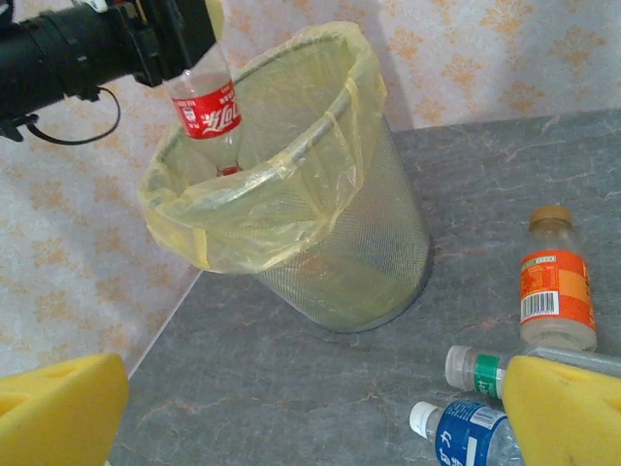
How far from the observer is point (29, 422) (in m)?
0.063

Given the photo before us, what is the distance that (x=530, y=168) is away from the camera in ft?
1.667

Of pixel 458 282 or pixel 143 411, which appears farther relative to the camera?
pixel 143 411

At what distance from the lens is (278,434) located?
454 mm

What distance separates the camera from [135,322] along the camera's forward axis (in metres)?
0.750

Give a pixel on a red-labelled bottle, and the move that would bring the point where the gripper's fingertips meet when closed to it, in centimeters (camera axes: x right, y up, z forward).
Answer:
(209, 107), offset (-10.1, 15.2, 26.7)

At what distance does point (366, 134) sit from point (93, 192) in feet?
1.856

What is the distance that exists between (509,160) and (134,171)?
65.3 centimetres

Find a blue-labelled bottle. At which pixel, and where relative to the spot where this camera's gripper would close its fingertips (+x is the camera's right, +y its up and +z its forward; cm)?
(471, 437), offset (12.4, -13.0, 20.5)

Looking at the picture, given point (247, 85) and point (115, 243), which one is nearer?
point (247, 85)

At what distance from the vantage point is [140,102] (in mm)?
723

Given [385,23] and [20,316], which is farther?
[20,316]

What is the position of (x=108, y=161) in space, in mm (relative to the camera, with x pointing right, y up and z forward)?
(-377, 125, 689)

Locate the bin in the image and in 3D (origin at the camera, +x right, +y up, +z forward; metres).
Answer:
[340, 243], at (0.024, -0.013, 0.359)

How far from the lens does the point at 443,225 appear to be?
52.3cm

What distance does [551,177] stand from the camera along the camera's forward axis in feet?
1.583

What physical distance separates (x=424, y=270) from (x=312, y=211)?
0.731 ft

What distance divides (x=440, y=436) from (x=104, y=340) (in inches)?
25.08

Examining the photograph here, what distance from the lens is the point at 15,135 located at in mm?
284

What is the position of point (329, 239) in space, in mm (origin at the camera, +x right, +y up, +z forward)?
(14, -9, 350)
